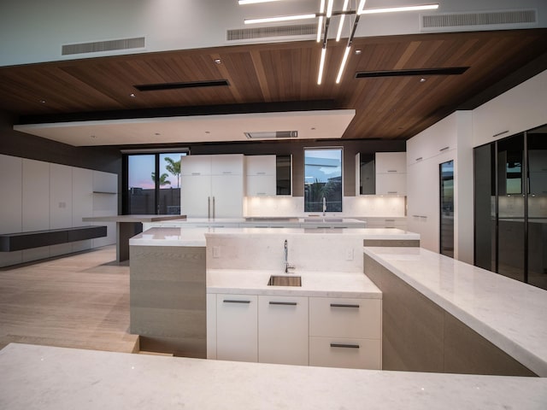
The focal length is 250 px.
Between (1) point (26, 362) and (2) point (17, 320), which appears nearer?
(1) point (26, 362)

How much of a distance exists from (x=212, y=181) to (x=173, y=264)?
443 centimetres

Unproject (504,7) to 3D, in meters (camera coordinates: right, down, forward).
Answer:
(2.05, -1.75, 2.22)

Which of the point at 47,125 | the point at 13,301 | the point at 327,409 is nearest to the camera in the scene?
the point at 327,409

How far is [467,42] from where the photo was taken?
7.99ft

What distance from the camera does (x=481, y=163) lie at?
3.51 m

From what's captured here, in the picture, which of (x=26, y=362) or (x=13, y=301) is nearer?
(x=26, y=362)

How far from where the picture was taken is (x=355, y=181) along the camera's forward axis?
639 centimetres

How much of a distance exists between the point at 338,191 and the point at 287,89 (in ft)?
11.8

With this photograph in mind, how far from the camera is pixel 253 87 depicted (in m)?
3.50

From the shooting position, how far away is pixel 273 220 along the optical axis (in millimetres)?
4488

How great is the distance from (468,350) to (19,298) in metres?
4.44

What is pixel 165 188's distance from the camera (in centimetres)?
764

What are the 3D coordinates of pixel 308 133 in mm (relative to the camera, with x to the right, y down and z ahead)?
(677, -1361, 4785)

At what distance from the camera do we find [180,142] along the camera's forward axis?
556 cm

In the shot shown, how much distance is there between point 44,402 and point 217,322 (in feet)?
4.36

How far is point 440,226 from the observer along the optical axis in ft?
14.0

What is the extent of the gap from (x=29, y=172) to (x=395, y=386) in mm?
6998

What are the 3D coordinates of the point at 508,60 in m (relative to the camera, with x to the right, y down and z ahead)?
(2.57, -1.58, 2.74)

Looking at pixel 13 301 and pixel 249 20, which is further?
pixel 13 301

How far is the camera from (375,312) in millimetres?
1625

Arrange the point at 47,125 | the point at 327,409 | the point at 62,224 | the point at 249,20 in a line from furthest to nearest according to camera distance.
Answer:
the point at 62,224 → the point at 47,125 → the point at 249,20 → the point at 327,409

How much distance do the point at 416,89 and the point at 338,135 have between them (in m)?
1.70
